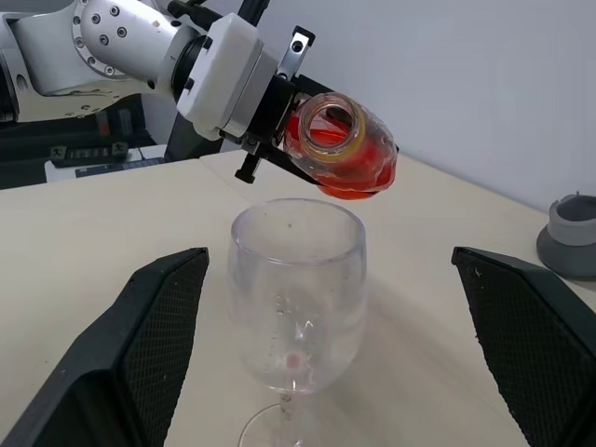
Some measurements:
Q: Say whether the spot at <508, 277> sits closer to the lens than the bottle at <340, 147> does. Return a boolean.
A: true
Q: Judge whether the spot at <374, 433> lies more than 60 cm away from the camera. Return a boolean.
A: false
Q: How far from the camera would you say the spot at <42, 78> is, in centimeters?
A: ~22.2 cm
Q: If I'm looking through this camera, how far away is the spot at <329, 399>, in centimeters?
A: ~28.2 cm
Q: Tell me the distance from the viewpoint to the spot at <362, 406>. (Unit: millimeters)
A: ~278 mm
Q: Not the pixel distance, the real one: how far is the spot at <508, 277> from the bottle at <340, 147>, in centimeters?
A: ~11.8 cm
